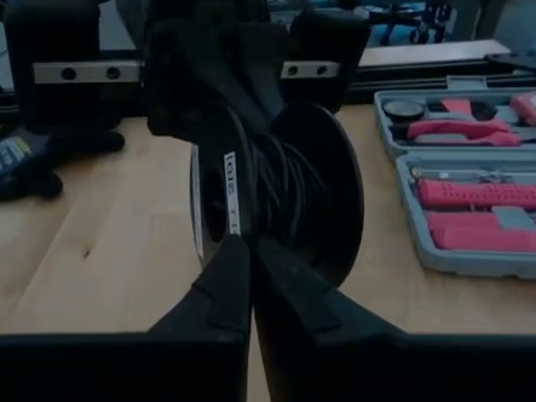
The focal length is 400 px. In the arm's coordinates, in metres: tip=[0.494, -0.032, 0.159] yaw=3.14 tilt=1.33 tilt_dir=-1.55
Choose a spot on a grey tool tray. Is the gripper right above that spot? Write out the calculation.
Grey tool tray: at (530, 266)
Spot straight below the gripper: below the picture
Gap right in the picture: about 0.186 m
Gap up in the picture: about 0.102 m
Picture right, in the arm's axes = (cos(yaw), sin(yaw)) = (cos(3.14), sin(3.14)) = (-1.000, 0.002)
Picture up, in the arm's axes = (-sin(yaw), cos(yaw)) = (-0.002, -1.000)
Move = gap right * picture right + gap up * picture up = 0.186 * (-1.000, 0.002) + 0.102 * (-0.002, -1.000) = (-0.186, -0.102) m
New position = tip + move = (0.494, -0.032) + (-0.186, -0.102) = (0.308, -0.134) m
Distance to move = sqrt((-0.186)^2 + (-0.102)^2) = 0.212 m
Lined up (within 0.02 m)? 0.212 >= 0.02, so no
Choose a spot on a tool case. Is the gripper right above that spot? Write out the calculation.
Tool case: at (495, 161)
Spot straight below the gripper: below the picture
Gap right in the picture: about 0.222 m
Gap up in the picture: about 0.210 m
Picture right, in the arm's axes = (cos(yaw), sin(yaw)) = (cos(3.14), sin(3.14)) = (-1.000, 0.002)
Picture up, in the arm's axes = (-sin(yaw), cos(yaw)) = (-0.002, -1.000)
Move = gap right * picture right + gap up * picture up = 0.222 * (-1.000, 0.002) + 0.210 * (-0.002, -1.000) = (-0.222, -0.210) m
New position = tip + move = (0.494, -0.032) + (-0.222, -0.210) = (0.272, -0.242) m
Distance to move = sqrt((-0.222)^2 + (-0.210)^2) = 0.306 m
Lined up (within 0.02 m)? 0.306 >= 0.02, so no
